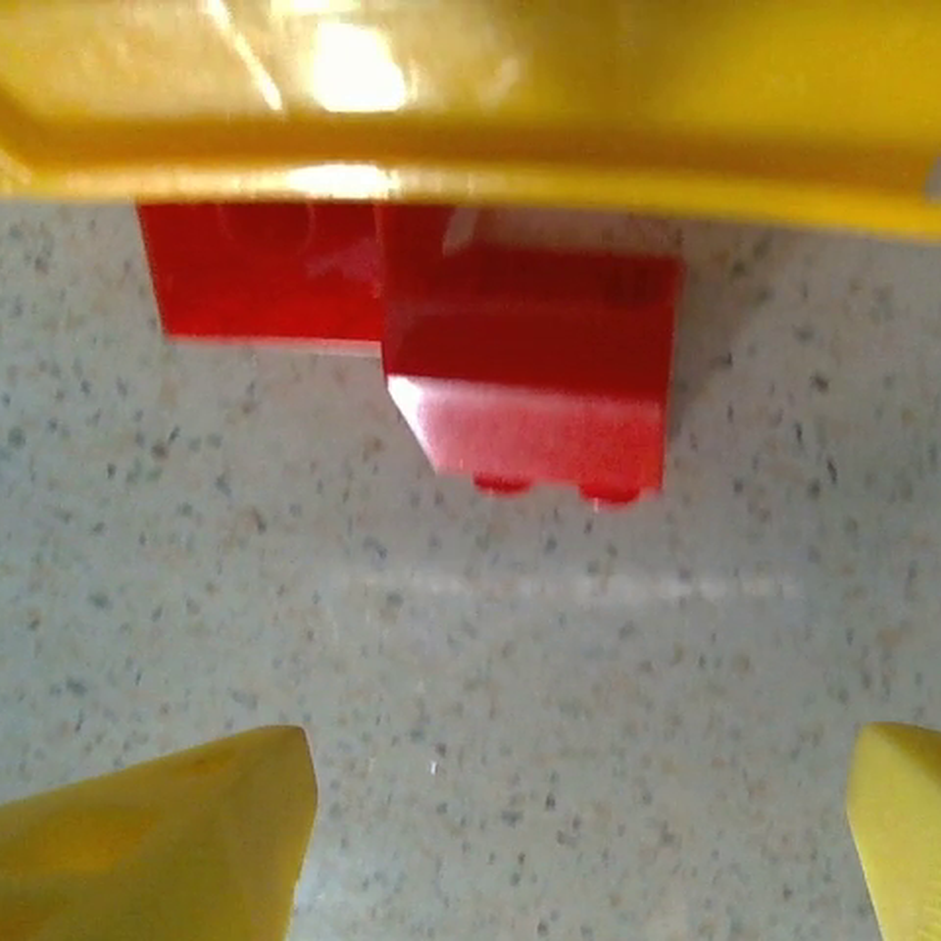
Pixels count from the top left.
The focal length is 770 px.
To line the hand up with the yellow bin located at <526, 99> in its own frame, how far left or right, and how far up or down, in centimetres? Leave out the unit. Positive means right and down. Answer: (-0.5, -7.2)
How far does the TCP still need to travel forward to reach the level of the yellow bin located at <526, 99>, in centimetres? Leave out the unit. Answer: 0.6
